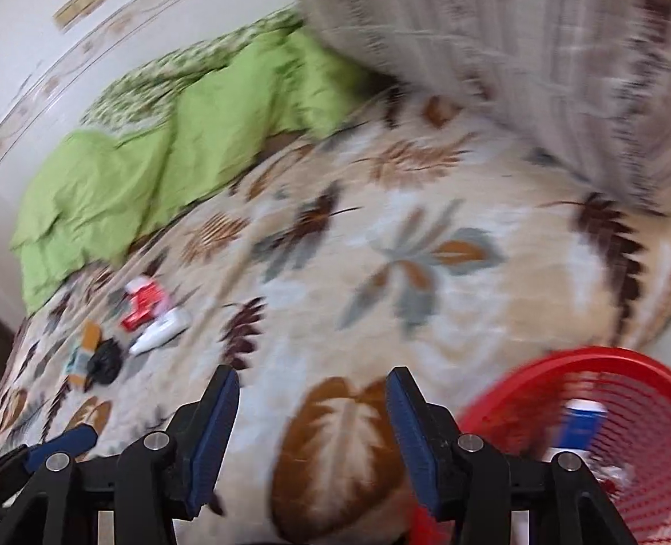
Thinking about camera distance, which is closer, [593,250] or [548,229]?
[593,250]

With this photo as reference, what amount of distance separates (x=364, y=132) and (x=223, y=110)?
320mm

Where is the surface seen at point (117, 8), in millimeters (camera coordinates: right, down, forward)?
(-625, -796, 667)

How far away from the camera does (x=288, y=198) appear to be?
0.512m

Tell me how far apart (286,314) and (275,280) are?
0.065 meters

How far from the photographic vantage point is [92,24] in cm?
66.2

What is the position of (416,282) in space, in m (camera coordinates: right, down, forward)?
(0.072, 0.008, 0.305)

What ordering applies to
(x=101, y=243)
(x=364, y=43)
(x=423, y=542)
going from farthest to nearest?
(x=101, y=243), (x=364, y=43), (x=423, y=542)

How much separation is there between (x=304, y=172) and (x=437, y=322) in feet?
1.189

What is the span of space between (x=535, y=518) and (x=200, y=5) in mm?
1183

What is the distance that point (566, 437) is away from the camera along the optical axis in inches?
8.04

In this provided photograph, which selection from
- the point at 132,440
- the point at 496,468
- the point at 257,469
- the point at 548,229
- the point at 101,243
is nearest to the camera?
the point at 496,468

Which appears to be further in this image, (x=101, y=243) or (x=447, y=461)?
(x=101, y=243)

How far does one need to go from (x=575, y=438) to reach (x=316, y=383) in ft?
0.712

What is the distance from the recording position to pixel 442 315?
27.1 centimetres

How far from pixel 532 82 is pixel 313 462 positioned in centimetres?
37.9

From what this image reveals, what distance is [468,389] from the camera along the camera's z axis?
22.6cm

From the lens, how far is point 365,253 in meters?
0.366

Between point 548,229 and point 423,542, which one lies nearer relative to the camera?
point 423,542

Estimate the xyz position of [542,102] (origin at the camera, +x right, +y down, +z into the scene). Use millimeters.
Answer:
(198, -160, 263)

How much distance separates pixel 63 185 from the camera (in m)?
0.635

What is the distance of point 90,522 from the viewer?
5.1 centimetres

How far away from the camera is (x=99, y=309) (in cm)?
56.7
